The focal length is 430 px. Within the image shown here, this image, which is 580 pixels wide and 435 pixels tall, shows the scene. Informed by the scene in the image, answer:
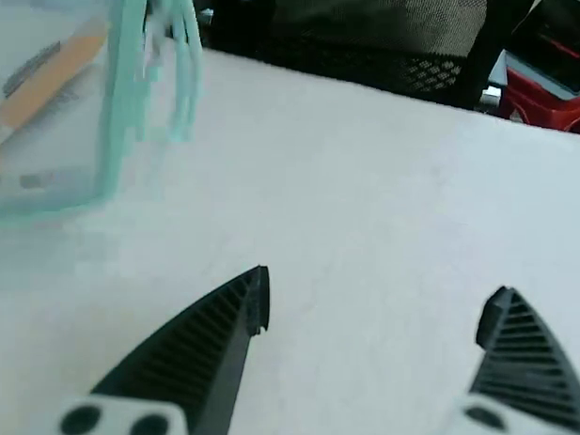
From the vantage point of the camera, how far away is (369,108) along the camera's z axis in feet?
1.347

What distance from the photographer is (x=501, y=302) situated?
0.380ft

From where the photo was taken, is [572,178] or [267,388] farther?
[572,178]

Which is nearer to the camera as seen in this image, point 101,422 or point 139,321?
point 101,422

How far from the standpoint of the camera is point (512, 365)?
0.092 metres

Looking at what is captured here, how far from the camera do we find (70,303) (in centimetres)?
26.6

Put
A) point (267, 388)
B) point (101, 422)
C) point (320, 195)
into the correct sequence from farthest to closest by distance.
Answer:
point (320, 195) > point (267, 388) > point (101, 422)

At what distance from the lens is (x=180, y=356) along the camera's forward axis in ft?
0.302

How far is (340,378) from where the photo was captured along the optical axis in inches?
9.60

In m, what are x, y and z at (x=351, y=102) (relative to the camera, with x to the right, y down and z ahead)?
(0.059, -0.112, 0.415)

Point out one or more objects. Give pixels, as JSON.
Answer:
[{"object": "orange pencil", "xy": [51, 85]}, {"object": "pouch", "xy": [117, 132]}]

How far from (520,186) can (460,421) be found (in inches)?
12.75

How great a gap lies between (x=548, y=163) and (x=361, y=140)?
0.160 m

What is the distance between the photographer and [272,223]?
31.6 centimetres

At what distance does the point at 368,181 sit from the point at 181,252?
0.519 feet

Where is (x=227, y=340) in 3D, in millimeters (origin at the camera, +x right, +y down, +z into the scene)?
(-15, 29, 100)

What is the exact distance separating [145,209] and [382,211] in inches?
7.05

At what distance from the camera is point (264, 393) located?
237 millimetres
